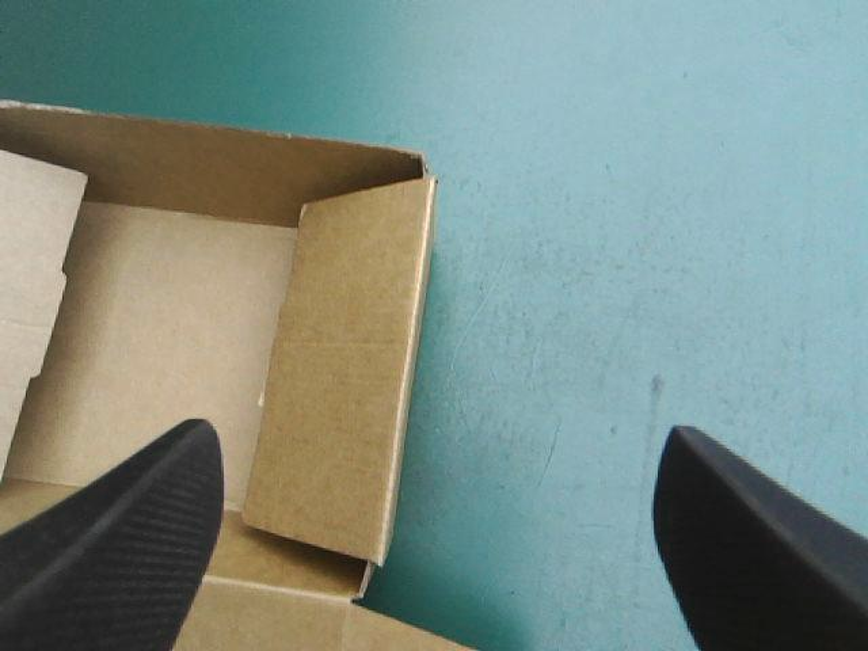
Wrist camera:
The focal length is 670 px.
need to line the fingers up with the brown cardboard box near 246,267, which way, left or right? left
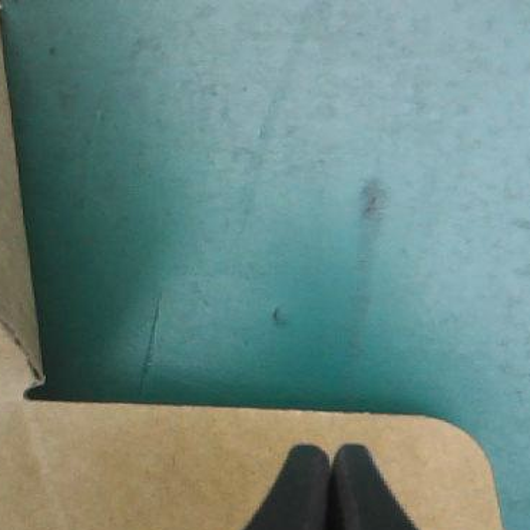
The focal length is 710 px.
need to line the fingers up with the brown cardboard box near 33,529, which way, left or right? left
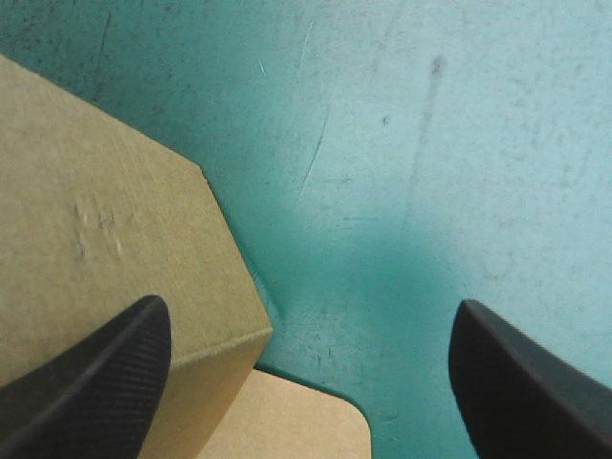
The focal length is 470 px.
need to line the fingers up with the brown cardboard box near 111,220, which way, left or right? left
